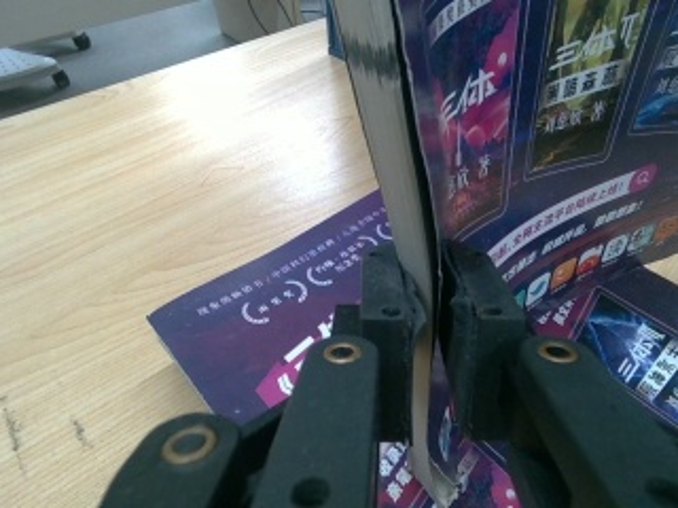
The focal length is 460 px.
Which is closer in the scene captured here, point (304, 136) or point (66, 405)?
point (66, 405)

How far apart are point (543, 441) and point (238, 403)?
0.124 meters

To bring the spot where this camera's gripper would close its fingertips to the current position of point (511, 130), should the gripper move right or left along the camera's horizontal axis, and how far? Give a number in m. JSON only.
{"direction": "right", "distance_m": 0.025}

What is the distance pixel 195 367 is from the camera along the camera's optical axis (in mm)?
178

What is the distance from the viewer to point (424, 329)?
0.092 meters

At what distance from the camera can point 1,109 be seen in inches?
62.44

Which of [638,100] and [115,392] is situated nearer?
[638,100]

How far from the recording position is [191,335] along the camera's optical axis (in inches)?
7.43

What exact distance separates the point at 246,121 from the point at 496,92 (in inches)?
11.60

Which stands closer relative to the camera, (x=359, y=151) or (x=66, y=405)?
(x=66, y=405)

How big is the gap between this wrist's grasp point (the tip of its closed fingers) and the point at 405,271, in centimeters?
2.0

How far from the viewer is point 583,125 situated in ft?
0.430

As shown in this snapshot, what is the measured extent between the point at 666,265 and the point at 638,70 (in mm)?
160

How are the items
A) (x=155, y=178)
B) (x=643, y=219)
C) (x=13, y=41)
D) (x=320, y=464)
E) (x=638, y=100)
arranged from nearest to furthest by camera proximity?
(x=320, y=464) → (x=638, y=100) → (x=643, y=219) → (x=155, y=178) → (x=13, y=41)

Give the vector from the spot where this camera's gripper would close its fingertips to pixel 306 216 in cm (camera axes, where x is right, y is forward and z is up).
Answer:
(-3.8, 16.9, 3.0)

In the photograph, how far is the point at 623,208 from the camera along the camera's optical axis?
17.5 centimetres

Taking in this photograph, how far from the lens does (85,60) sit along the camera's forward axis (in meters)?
1.725

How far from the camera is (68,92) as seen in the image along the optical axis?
158.8 centimetres

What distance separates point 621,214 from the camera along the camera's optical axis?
0.177 meters

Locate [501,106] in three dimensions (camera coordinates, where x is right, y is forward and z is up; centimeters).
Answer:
(3.7, 10.2, 3.4)

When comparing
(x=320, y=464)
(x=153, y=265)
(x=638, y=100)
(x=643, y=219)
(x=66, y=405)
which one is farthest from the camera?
(x=153, y=265)

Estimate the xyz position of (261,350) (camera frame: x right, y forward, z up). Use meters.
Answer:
(-0.030, 0.184, -0.038)

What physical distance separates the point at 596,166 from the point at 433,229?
10.4cm

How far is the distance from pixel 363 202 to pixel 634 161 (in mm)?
131

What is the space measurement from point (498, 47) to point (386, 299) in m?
0.056

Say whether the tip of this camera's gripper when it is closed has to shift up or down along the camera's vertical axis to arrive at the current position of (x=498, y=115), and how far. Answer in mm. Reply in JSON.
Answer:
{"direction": "up", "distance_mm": 39}

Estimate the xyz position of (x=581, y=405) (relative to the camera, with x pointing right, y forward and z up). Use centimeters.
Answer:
(3.2, 5.8, -2.0)
